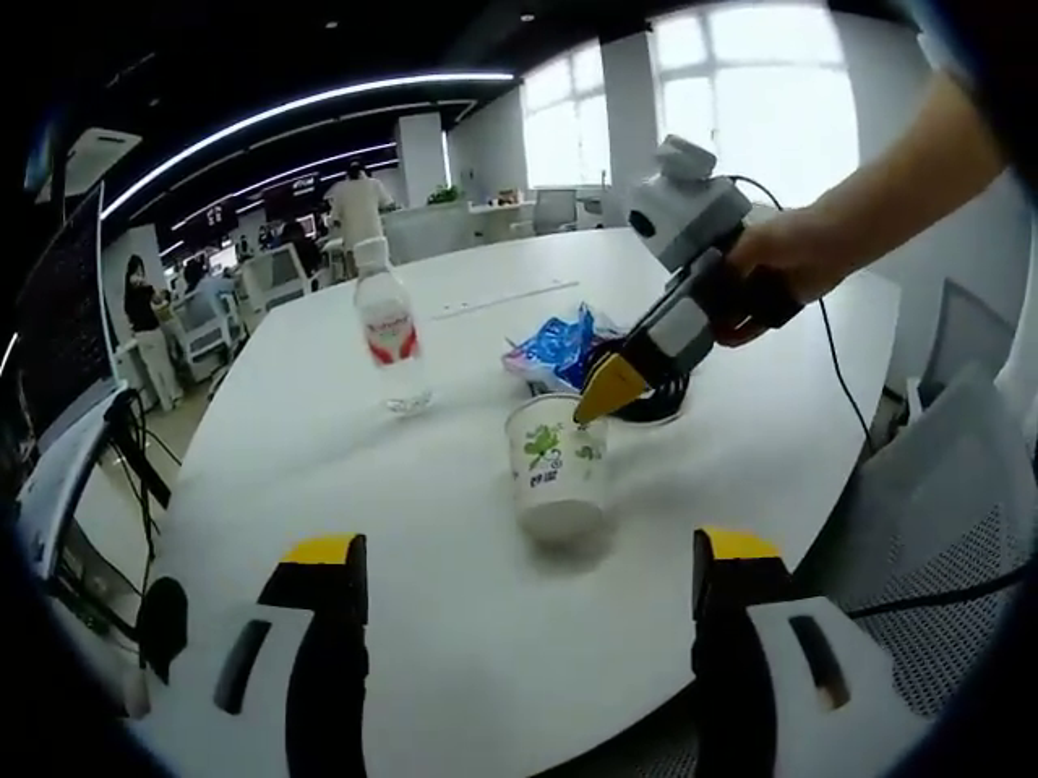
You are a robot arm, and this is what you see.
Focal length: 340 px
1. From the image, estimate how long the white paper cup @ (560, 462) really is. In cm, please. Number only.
10.1
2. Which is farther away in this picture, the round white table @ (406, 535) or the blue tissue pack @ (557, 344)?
blue tissue pack
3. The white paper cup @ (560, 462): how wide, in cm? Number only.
5.9
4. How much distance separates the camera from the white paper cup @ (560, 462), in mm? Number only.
197
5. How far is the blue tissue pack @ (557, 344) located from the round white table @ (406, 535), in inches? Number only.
9.4
